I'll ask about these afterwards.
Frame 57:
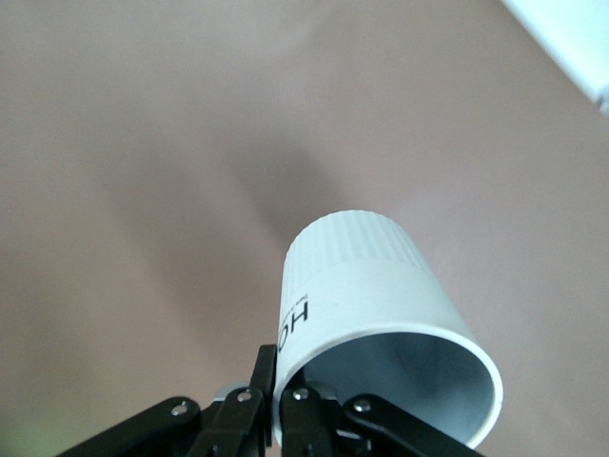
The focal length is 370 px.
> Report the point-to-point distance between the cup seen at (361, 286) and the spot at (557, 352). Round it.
I'd say 44 centimeters.
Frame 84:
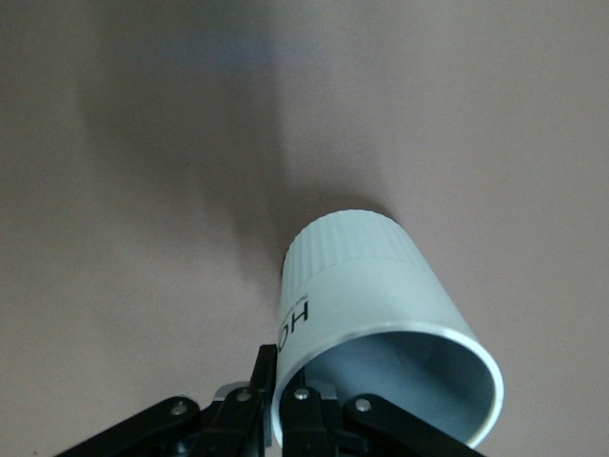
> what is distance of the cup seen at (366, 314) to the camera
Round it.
12 centimeters or so.
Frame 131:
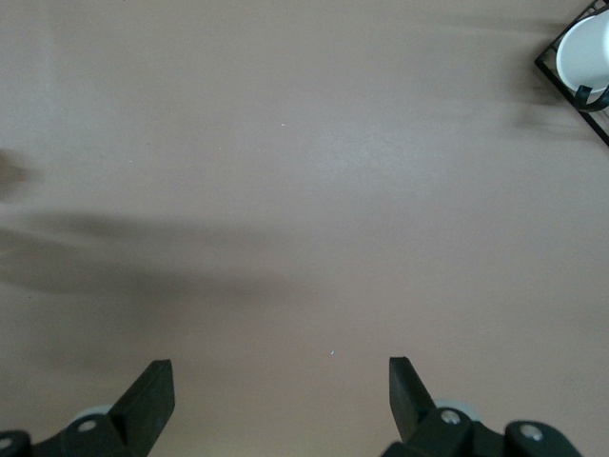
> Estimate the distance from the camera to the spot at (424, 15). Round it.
Roughly 54 centimeters.
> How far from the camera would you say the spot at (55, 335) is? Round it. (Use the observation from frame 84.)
The camera is 21 centimeters from the spot at (55, 335).
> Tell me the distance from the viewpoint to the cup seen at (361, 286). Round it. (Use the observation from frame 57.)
14 centimeters or so.
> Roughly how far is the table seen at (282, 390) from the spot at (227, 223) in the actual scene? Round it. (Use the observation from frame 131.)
I get 30 centimeters.
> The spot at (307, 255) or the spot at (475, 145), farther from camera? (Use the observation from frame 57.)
My answer is the spot at (475, 145).
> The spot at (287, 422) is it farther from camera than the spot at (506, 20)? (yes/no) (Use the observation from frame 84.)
no
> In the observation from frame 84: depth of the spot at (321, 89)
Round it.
19 centimeters from the camera.
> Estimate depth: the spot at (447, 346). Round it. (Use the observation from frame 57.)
About 17 centimeters from the camera.
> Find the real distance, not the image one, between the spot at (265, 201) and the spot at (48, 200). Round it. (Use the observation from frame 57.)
It's about 39 centimeters.
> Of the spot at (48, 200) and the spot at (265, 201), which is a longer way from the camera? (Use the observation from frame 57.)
I'd go with the spot at (48, 200).
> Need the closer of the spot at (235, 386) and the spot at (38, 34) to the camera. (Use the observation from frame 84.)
the spot at (235, 386)
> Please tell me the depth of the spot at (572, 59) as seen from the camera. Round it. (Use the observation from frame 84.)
It's 19 centimeters away.
